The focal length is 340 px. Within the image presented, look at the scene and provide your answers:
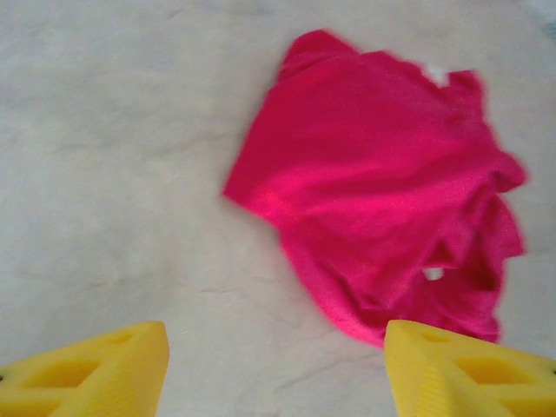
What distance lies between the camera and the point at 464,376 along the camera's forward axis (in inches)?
2.44

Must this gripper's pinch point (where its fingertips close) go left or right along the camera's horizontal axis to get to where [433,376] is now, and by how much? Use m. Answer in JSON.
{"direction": "right", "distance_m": 0.031}

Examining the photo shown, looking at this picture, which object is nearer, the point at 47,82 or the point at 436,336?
the point at 436,336

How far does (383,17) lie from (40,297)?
1.266ft

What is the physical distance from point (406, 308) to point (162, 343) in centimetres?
22.8

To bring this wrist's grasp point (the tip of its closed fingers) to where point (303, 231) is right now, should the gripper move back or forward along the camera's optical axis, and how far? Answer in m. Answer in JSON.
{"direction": "forward", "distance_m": 0.152}

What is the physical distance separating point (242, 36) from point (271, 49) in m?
0.026

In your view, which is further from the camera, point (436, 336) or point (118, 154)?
point (118, 154)

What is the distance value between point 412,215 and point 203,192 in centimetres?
14.9

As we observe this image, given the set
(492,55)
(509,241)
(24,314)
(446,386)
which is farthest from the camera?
(492,55)

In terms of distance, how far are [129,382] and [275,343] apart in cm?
20.8

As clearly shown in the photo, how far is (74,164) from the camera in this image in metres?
0.216

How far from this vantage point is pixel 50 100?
0.699 feet

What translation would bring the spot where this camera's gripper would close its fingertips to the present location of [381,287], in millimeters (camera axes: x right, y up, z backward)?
(74, -18, -141)

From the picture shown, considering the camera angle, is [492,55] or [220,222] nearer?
[220,222]

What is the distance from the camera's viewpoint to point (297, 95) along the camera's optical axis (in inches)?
9.97

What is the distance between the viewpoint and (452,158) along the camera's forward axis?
9.13 inches

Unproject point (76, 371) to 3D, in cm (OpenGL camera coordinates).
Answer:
(-4.1, -3.4, -7.1)

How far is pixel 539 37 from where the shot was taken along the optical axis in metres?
0.481

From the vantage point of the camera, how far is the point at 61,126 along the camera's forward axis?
0.214 meters

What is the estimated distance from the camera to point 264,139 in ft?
0.824

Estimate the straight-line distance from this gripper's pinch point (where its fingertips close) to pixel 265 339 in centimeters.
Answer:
18.0

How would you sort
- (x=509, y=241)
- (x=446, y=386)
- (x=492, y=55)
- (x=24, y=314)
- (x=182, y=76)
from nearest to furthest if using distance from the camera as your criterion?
(x=446, y=386) → (x=24, y=314) → (x=182, y=76) → (x=509, y=241) → (x=492, y=55)

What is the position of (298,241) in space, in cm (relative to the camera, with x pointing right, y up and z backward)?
(1.8, -2.3, -24.7)

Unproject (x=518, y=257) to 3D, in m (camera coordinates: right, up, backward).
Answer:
(0.300, -0.059, -0.413)

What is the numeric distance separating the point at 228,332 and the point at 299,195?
0.113 metres

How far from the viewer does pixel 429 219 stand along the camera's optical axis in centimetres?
23.7
